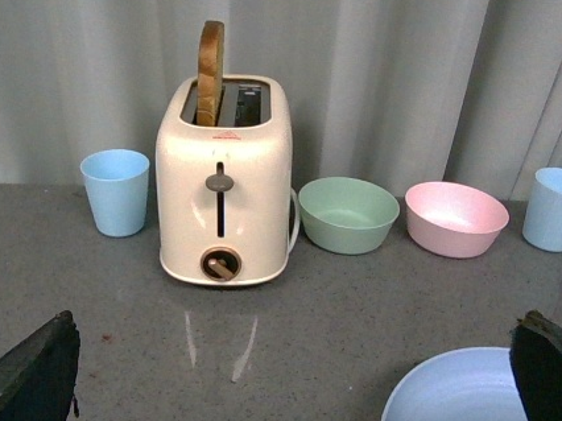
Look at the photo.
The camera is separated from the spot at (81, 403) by 406 mm.
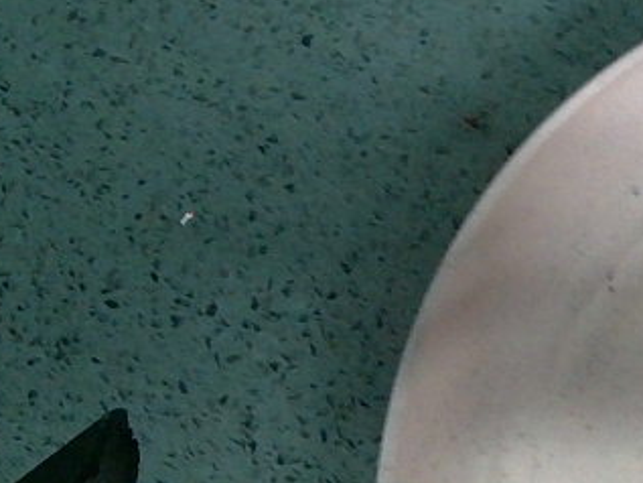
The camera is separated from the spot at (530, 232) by 160 mm.
